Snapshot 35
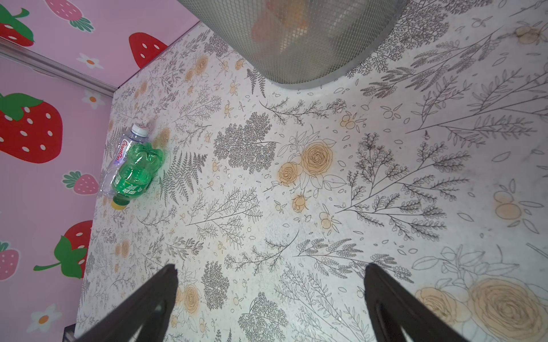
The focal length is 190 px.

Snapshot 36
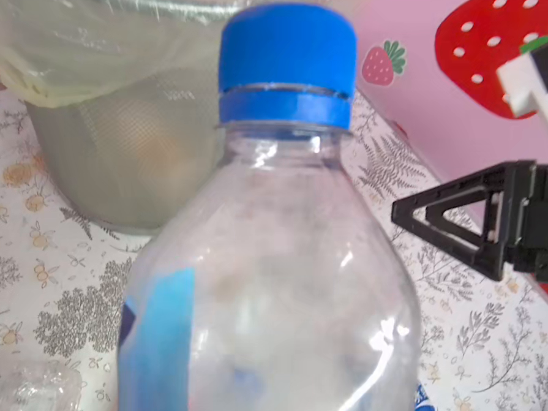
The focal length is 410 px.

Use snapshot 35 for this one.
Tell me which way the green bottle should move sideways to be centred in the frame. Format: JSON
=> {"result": "right"}
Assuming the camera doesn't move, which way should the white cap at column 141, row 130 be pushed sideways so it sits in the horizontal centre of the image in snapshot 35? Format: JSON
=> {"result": "right"}
